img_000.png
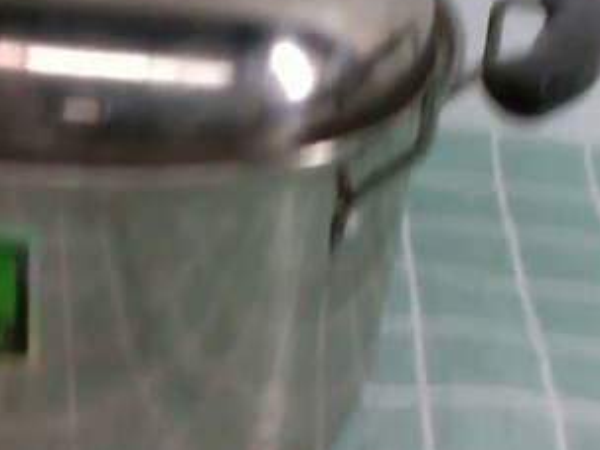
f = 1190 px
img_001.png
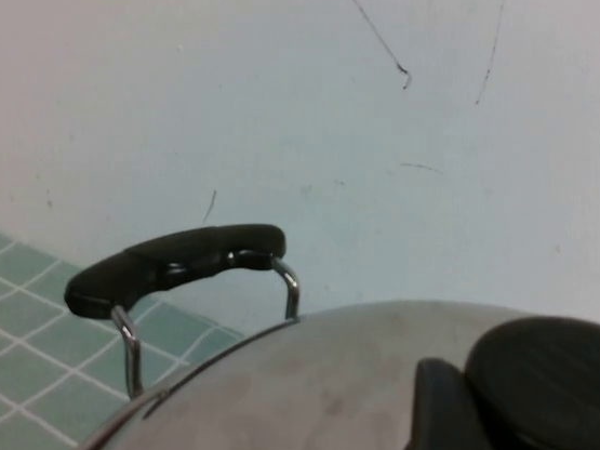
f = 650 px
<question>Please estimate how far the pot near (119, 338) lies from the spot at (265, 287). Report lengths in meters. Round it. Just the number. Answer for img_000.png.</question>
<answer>0.04</answer>
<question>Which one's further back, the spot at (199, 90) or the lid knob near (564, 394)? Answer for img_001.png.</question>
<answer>spot at (199, 90)</answer>
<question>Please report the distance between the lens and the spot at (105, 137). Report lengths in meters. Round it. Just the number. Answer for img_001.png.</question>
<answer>0.47</answer>
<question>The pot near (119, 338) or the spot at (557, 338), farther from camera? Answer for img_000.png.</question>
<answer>spot at (557, 338)</answer>
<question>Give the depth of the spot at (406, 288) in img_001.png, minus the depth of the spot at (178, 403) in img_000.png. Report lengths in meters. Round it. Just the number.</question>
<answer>0.06</answer>
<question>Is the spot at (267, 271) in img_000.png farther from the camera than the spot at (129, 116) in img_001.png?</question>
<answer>no</answer>
